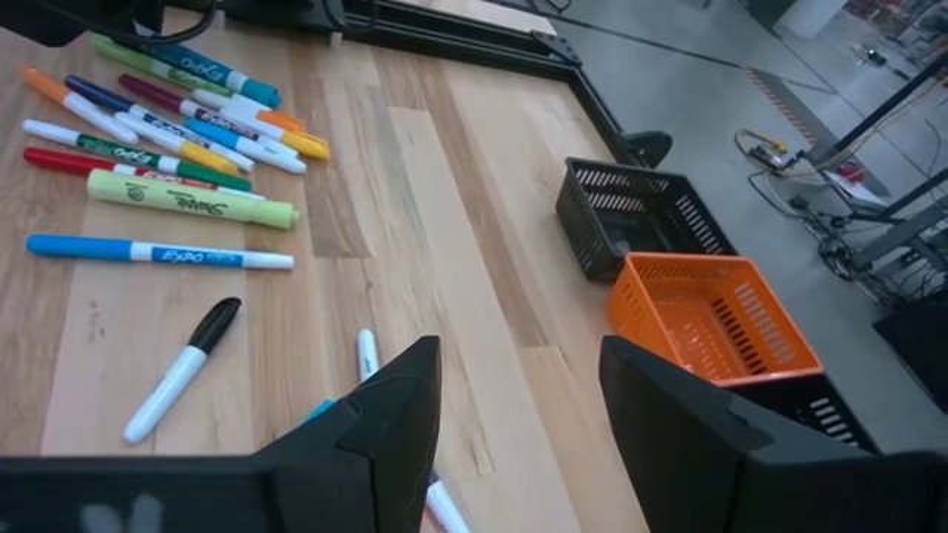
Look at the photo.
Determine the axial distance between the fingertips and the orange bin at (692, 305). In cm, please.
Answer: approx. 31.4 cm
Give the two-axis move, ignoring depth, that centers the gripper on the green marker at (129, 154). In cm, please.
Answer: 24.2 cm to the left, then 1.6 cm up
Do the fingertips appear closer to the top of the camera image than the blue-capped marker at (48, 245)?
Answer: no
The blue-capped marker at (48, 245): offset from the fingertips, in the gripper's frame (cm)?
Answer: 24.6 cm to the left, then 2.4 cm down, then 15.3 cm forward
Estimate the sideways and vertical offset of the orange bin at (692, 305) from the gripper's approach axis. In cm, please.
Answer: 19.2 cm to the right, then 13.5 cm down
